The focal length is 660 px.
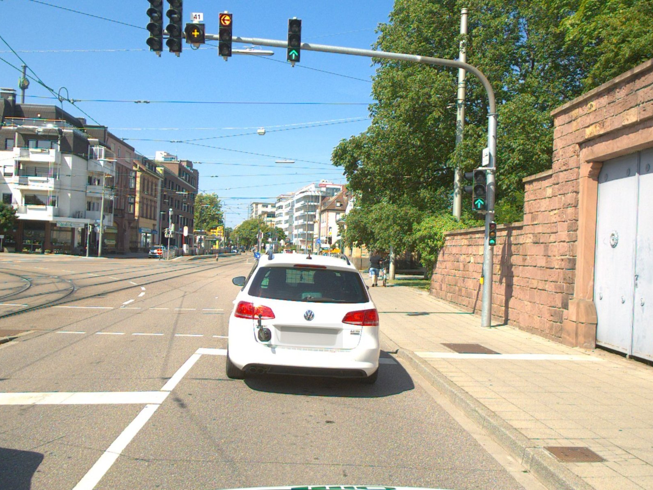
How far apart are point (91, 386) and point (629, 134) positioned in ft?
25.9

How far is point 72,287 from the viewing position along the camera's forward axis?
893 inches

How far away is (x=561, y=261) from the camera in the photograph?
458 inches

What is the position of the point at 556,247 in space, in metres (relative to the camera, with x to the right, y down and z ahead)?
(4.09, 0.03, 11.88)

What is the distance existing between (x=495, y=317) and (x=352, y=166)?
1310 centimetres

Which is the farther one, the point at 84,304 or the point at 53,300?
the point at 53,300

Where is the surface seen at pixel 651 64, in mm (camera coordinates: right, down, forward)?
(4298, -2271, 8828)

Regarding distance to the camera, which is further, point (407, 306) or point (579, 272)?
point (407, 306)

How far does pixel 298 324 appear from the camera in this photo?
6654 mm

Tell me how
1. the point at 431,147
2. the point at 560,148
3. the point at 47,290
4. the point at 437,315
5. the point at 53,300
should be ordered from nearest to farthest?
the point at 560,148
the point at 437,315
the point at 53,300
the point at 47,290
the point at 431,147

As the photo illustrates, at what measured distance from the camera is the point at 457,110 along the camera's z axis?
78.2ft

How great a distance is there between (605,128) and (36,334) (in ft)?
31.6

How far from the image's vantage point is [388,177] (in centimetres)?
2831

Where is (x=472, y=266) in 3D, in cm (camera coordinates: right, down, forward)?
(385, 55, 1754)

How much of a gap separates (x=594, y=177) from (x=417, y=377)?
16.1ft

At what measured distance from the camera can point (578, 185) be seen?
11.2m

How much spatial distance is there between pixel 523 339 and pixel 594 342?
116 centimetres

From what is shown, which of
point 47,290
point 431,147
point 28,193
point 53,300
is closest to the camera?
point 53,300

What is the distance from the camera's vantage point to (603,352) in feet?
33.8

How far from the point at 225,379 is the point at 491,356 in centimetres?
409

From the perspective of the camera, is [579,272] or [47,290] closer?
[579,272]

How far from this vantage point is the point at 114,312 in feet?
47.6

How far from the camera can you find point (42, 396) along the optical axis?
6.51 metres
